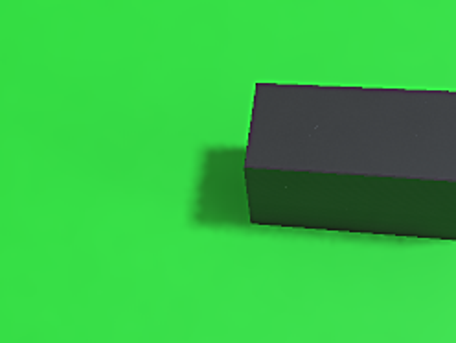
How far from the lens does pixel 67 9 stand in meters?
0.31

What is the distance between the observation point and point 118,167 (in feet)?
0.89

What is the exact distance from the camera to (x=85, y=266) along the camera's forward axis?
25.4cm

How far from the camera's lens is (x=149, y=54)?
0.29 metres

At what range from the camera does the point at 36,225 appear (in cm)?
26.3

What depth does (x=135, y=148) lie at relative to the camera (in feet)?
0.90
